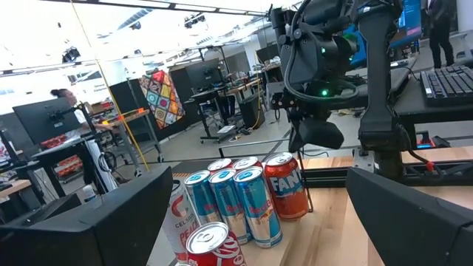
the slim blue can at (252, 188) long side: 143 mm
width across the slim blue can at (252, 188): 50 mm
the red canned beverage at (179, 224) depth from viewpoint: 383 mm
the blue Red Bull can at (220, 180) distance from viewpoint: 412 mm
